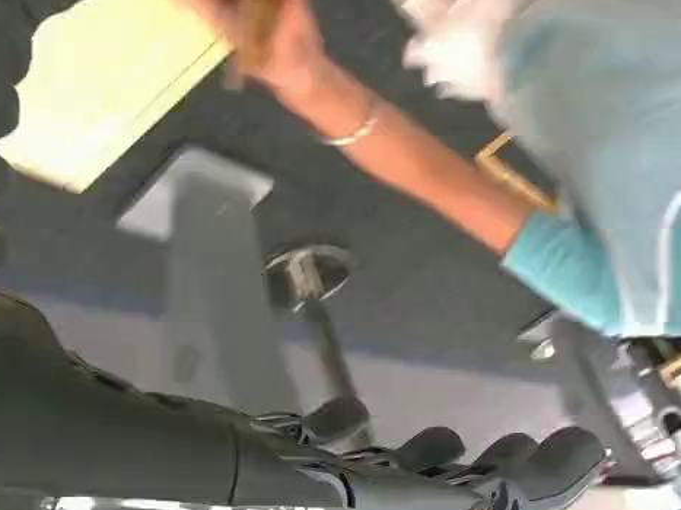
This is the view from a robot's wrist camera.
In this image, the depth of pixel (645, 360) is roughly 196.7 cm.
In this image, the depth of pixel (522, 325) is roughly 339.2 cm.
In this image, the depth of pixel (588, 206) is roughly 68.1 cm.
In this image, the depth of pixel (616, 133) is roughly 64.6 cm.
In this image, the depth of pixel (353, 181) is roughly 196.6 cm.
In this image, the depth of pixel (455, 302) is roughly 287.9 cm.
